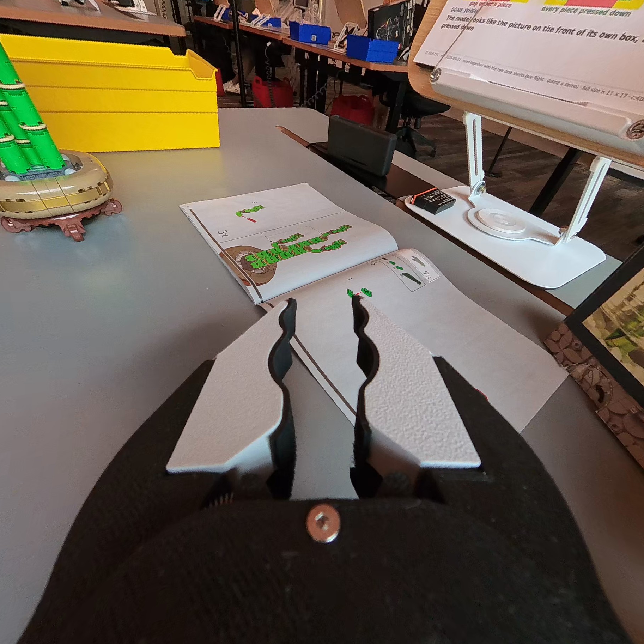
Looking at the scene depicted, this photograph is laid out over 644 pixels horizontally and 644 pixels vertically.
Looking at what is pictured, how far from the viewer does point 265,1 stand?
263.9 centimetres

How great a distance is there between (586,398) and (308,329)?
0.211 m

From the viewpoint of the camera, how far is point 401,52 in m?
2.027

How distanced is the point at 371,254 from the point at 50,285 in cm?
28.3

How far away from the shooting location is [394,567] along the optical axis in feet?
0.145

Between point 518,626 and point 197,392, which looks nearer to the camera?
point 518,626

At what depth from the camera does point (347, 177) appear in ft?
1.483

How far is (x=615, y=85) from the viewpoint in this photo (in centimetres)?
20.3

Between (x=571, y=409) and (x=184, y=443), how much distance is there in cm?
24.7

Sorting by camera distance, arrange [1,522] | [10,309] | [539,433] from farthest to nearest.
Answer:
1. [10,309]
2. [539,433]
3. [1,522]

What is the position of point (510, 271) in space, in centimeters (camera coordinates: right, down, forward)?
(20.5, -5.5, 30.4)

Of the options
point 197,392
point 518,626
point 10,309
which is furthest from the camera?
point 10,309

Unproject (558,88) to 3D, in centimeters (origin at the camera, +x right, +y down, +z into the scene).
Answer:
(19.1, -18.9, 22.7)

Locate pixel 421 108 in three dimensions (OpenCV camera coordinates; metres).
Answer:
(0.857, -1.843, 2.447)

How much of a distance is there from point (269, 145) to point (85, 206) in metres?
0.360

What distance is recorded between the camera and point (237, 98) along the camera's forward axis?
12.718ft

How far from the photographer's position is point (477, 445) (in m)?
0.066

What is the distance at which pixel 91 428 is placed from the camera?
0.162 metres

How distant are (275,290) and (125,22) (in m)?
1.671

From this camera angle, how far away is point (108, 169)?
39.6 centimetres

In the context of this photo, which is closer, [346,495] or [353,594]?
[353,594]

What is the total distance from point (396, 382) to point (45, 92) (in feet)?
1.793

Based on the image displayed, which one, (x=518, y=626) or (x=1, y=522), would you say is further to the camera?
(x=1, y=522)
